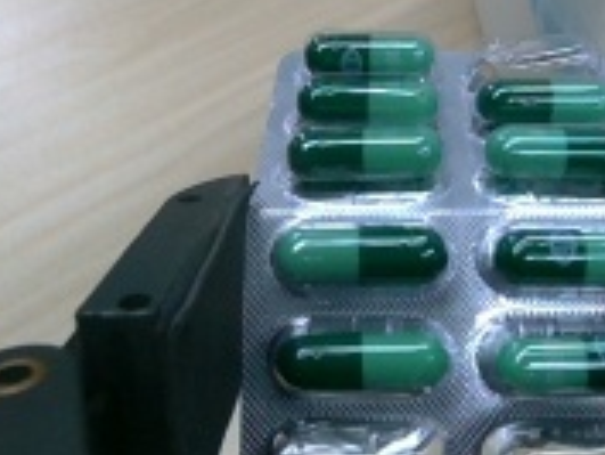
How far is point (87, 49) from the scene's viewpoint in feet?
0.980

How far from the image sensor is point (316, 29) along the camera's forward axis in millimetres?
301

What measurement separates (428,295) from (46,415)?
4.5cm

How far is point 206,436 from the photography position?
8.3 centimetres

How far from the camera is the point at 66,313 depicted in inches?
9.53

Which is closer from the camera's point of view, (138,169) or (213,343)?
(213,343)

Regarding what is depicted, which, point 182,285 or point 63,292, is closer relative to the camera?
point 182,285

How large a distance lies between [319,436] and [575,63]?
7.8 centimetres

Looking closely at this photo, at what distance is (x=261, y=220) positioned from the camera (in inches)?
3.81

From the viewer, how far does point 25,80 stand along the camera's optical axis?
0.291 m

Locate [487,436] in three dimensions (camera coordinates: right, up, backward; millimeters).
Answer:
(22, -24, -86)

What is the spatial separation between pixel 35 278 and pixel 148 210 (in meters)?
0.040

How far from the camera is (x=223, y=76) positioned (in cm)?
28.9

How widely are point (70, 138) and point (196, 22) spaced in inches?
2.77

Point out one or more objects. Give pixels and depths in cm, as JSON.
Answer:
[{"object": "green-capsule blister pack", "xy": [463, 292], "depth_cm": 9.1}]

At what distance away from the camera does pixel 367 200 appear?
0.097 meters

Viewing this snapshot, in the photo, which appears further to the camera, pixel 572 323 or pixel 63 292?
pixel 63 292

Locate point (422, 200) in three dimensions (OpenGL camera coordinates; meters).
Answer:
(0.016, 0.004, -0.096)
